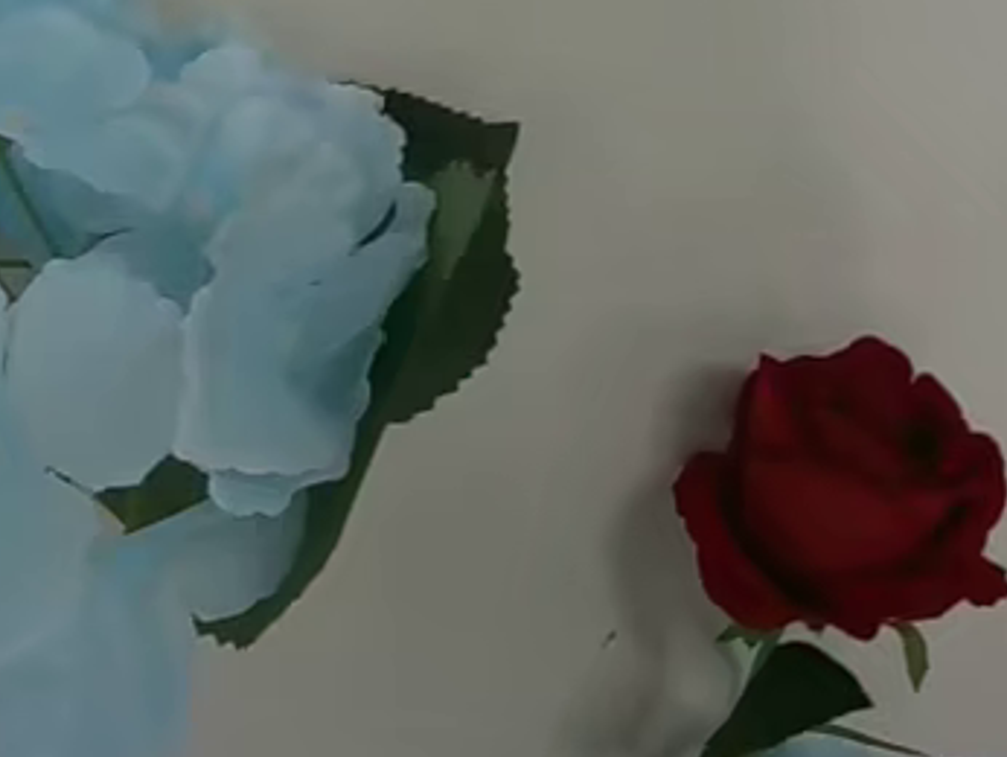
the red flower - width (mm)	88
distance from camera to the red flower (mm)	292
